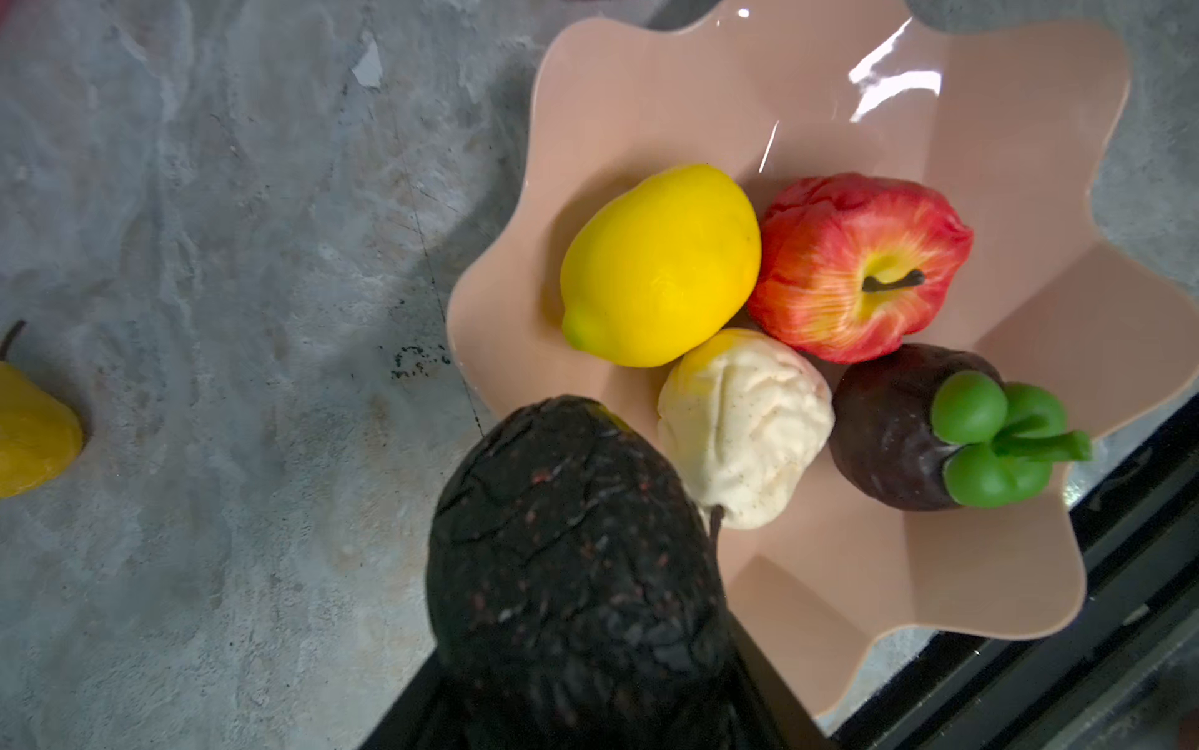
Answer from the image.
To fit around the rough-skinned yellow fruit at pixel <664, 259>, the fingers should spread 55 millimetres.
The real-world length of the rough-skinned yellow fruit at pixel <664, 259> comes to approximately 77 millimetres.
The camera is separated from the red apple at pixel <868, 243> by 135 millimetres.
